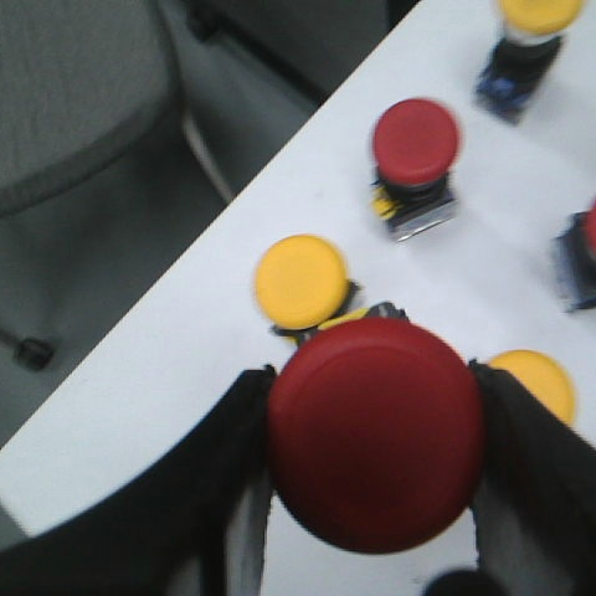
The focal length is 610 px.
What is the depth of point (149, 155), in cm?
118.5
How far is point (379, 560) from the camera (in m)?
0.278
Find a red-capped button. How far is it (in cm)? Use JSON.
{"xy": [378, 428], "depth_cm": 10.6}
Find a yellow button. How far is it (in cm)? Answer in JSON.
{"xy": [301, 273], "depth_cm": 23.9}
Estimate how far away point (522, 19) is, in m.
0.261
